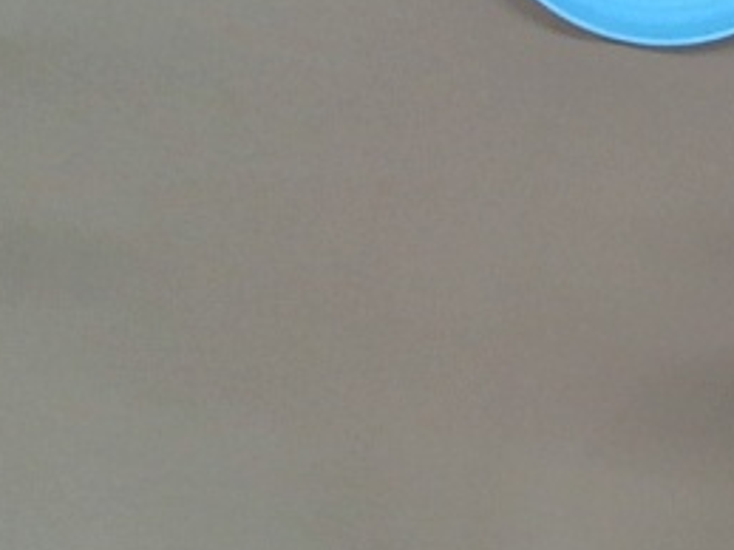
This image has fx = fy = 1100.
**Question:** Camera-to-spot at (196, 163) range?
a) 24 inches
b) 12 inches
**Answer:** a

**Question:** Along the viewing direction, how far away is the spot at (488, 49)?
a) 22 inches
b) 81 inches
c) 52 inches
d) 34 inches
**Answer:** a

**Question:** How far is the spot at (437, 66) from where the picture was taken?
a) 11 inches
b) 22 inches
**Answer:** b

**Question:** Guess how far the spot at (182, 440) is from the lens.
a) 40 inches
b) 26 inches
**Answer:** b

